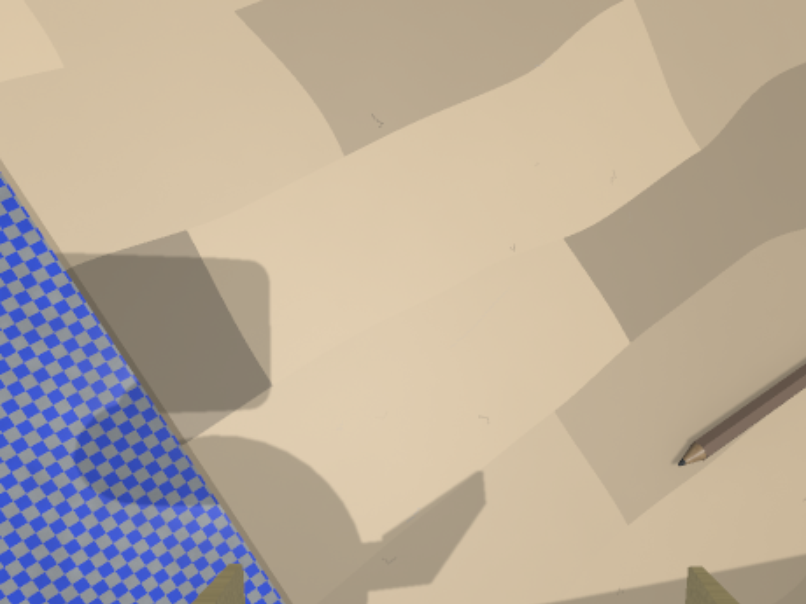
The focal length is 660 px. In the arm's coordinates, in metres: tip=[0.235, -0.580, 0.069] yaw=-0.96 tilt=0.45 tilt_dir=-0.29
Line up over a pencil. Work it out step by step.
Pencil: pixel (789, 386)
Where the gripper would land: (363, 508)
Gap right in the picture ≈ 0.175 m
Gap up in the picture ≈ 0.040 m
Picture right, in the arm's axes = (cos(yaw), sin(yaw)) = (cos(-0.96), sin(-0.96)) = (0.574, -0.819)
Picture up, in the arm's axes = (-sin(yaw), cos(yaw)) = (0.819, 0.574)
Move = gap right × picture right + gap up × picture up = 0.175 × (0.574, -0.819) + 0.040 × (0.819, 0.574) = (0.133, -0.120) m
New position = tip + move = (0.235, -0.580) + (0.133, -0.120) = (0.368, -0.700) m
Length of the move = √(0.133² + (-0.120)²) = 0.179 m
Lined up before moving (within 0.02 m)? 0.179 ≥ 0.02, so no
